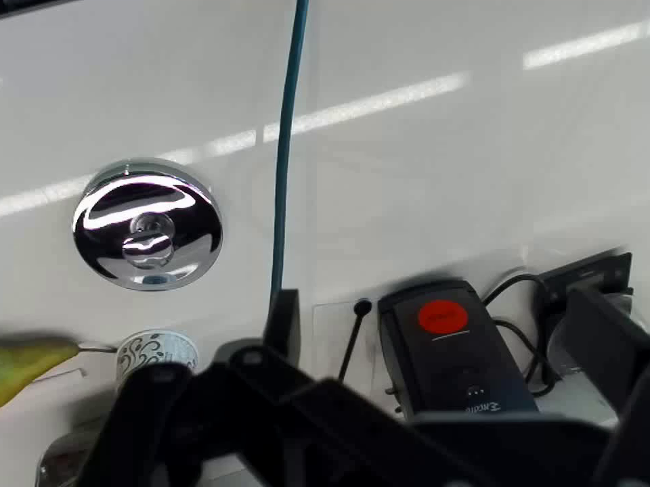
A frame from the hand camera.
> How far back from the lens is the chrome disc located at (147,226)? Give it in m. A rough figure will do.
About 0.45 m from the camera.
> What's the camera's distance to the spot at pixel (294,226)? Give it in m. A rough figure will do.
Close to 0.50 m.
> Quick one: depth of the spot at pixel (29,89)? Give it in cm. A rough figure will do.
It's roughly 39 cm from the lens.
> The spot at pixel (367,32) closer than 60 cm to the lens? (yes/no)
yes
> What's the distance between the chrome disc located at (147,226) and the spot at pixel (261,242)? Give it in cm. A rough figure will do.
Looks like 11 cm.
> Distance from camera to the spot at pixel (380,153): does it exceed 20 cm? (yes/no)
yes
